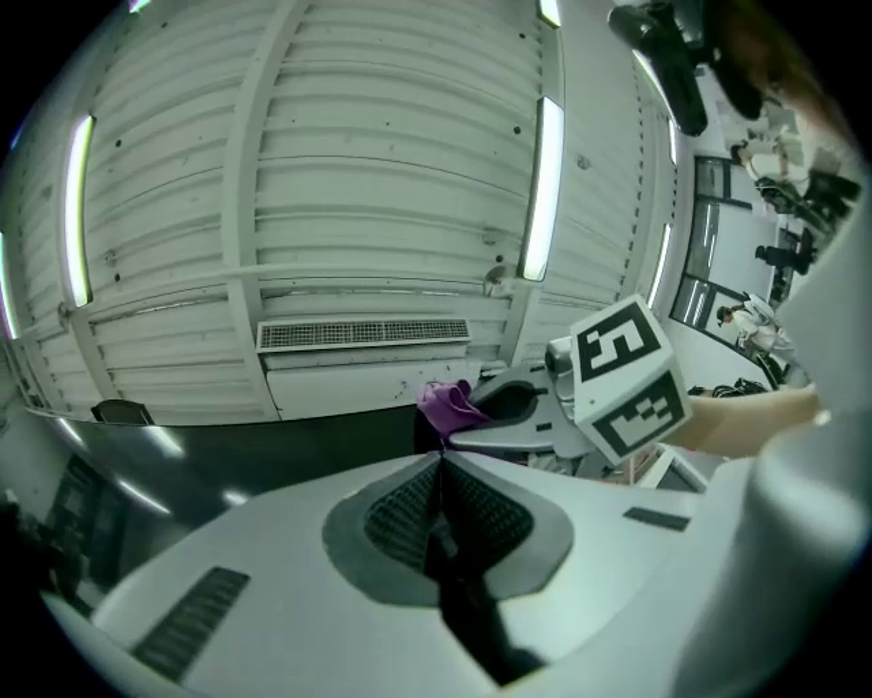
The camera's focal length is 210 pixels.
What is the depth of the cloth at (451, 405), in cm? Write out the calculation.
True size ≈ 4.4 cm
Opposite edges: (428, 419), (468, 396)
Size in pixels = √((468 - 428)² + (419 - 396)²) = 46 px
Distance = focal length × true size / size in pixels = 210 × 4.4 / 46 = 20.1 cm
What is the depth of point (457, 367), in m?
1.297
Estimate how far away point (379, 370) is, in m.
1.124
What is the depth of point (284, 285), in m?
1.014
